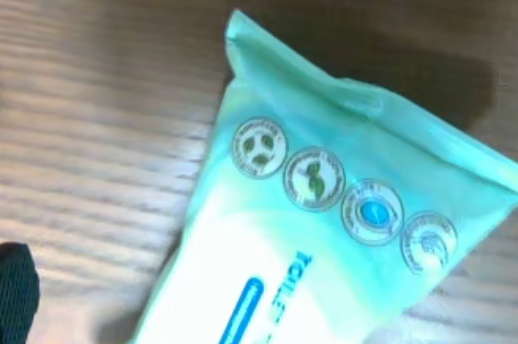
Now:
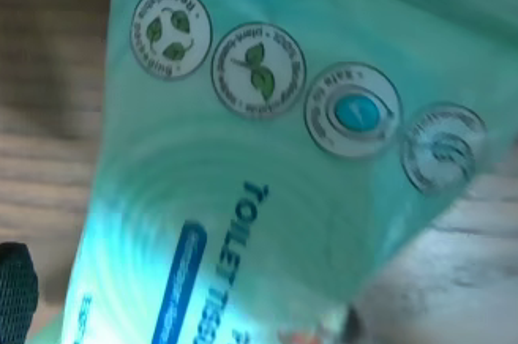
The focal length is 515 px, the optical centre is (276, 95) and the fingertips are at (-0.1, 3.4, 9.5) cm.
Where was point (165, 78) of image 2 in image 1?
[251, 176]
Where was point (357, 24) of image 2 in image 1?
[379, 155]
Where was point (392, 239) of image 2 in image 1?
[392, 302]
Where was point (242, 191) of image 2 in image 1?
[294, 258]
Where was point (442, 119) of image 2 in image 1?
[429, 223]
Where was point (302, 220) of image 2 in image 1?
[334, 282]
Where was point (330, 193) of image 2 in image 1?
[354, 265]
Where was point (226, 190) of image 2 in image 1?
[283, 256]
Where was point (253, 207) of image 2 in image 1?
[300, 269]
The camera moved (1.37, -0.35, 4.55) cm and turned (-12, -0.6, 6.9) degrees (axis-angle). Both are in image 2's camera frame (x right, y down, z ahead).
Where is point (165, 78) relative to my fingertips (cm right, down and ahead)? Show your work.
Same point in image 1: (251, 176)
Lens distortion: small
Without the rotation = (251, 176) rotated by (12, 0.6, -6.9) degrees = (260, 70)
Disparity in x = 260 - 165 = 95 px
Pixels from centre = 260 - 276 = -16 px
Depth = (focal length · move right - pixels from centre · move ahead) / disparity = (515 · 1.37 - (-16) · 4.55) / 95 = (705.55 - (-72.8)) / 95 = 778.35 / 95 = 8.2 cm
Right of the camera = (x - centre x) · depth / focal length = (165 - 276) · 8.2 / 515 = -1.8 cm
Down from the camera = (y - centre y) · depth / focal length = (78 - 95) · 8.2 / 515 = -0.3 cm
Offset = (right, down, depth) - fingertips = (-1.8, -0.3, 8.2) - (-0.1, 3.4, 9.5) = (-1.7, -3.7, -1.3) cm
If I closed now, would that point be between the fingertips? no
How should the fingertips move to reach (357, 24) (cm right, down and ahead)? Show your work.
Same point in image 1: (379, 155)
Lens distortion: small
Without the rotation = (379, 155) rotated by (12, 0.6, -6.9) degrees = (385, 34)
Disparity in x = 385 - 357 = 28 px
Pixels from centre = 385 - 276 = 109 px
Depth = (focal length · move right - pixels from centre · move ahead) / disparity = (515 · 1.37 - 109 · 4.55) / 28 = (705.55 - 495.95) / 28 = 209.6 / 28 = 7.5 cm
Right of the camera = (x - centre x) · depth / focal length = (357 - 276) · 7.5 / 515 = 1.2 cm
Down from the camera = (y - centre y) · depth / focal length = (24 - 95) · 7.5 / 515 = -1.0 cm
Offset = (right, down, depth) - fingertips = (1.2, -1.0, 7.5) - (-0.1, 3.4, 9.5) = (1.3, -4.4, -2.0) cm
If I closed now, would that point be between the fingertips? no
